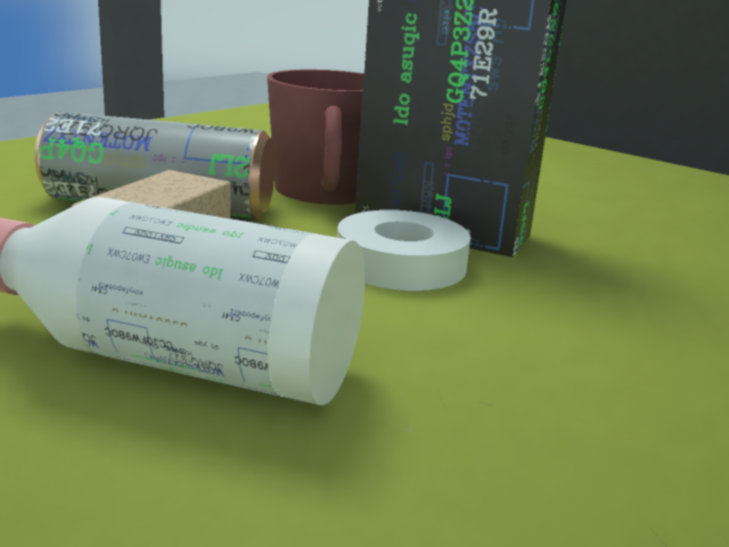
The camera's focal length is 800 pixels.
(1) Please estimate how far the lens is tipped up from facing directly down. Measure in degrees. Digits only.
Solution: 68
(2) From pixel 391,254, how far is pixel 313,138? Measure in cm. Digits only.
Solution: 14.0
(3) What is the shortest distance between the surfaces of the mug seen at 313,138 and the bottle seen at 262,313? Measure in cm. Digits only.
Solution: 15.8
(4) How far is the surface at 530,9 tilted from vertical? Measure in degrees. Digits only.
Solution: 0
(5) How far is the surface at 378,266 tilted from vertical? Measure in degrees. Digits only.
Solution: 0
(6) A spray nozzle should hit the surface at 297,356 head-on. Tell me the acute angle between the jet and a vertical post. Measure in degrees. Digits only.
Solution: 90
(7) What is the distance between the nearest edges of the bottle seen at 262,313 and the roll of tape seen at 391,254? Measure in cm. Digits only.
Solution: 7.7
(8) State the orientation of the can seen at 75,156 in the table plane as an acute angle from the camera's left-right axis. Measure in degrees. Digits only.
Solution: 6
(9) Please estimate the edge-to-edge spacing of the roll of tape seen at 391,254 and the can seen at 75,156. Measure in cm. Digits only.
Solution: 5.7
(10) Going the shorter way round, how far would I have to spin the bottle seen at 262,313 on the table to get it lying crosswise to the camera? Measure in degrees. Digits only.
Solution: 18
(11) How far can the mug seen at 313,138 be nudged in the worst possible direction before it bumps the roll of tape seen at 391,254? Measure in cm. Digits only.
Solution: 4.2
